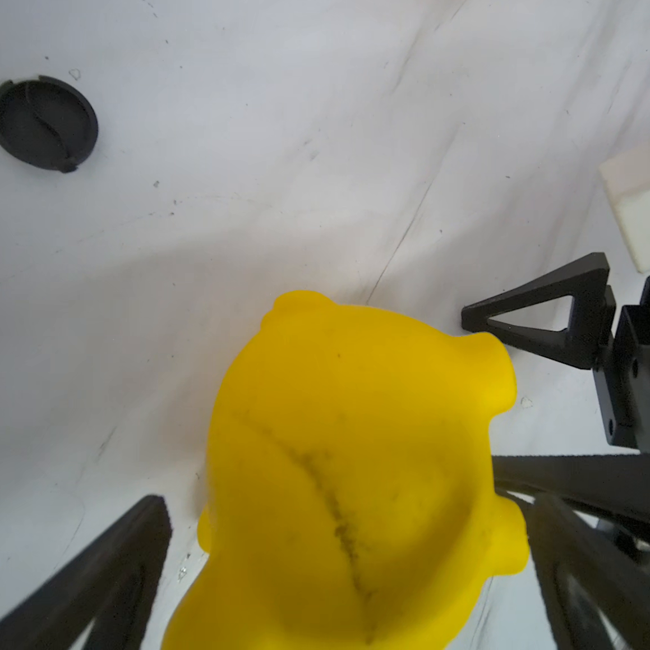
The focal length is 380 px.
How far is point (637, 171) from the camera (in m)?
0.105
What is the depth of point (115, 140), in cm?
16.6
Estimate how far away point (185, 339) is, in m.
0.170
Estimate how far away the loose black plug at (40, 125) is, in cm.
14.8
